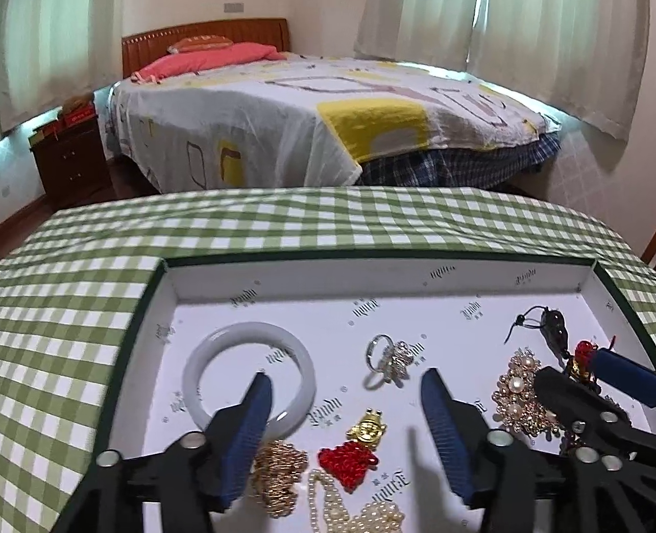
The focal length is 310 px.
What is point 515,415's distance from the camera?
0.437ft

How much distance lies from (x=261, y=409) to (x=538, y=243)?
13.73 inches

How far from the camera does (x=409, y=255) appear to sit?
186 mm

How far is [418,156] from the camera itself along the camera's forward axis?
498 millimetres

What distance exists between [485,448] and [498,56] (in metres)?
1.729

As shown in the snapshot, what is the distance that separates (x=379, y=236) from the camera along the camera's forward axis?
25.1 cm

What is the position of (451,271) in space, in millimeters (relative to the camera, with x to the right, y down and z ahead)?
(80, 2, 194)

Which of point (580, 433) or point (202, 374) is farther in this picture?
point (202, 374)

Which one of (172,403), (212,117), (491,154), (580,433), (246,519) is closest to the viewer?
(580,433)

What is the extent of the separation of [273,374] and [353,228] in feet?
0.503

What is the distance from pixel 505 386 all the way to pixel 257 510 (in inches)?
5.72

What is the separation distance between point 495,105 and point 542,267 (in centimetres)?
104.3

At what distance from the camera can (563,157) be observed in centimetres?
117.5

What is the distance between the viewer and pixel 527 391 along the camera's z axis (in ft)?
0.469

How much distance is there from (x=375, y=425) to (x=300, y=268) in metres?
0.098

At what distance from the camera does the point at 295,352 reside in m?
0.159

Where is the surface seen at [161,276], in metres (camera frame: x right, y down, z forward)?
(-0.100, 0.004, 0.170)

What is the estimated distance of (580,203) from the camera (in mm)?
1201

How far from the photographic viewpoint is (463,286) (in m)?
0.201

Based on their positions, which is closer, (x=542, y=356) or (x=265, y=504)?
(x=265, y=504)

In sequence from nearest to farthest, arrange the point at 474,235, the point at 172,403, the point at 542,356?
the point at 172,403 < the point at 542,356 < the point at 474,235

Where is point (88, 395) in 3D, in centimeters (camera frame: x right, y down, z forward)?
(-14.5, 7.1, 13.4)

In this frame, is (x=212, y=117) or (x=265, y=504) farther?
(x=212, y=117)
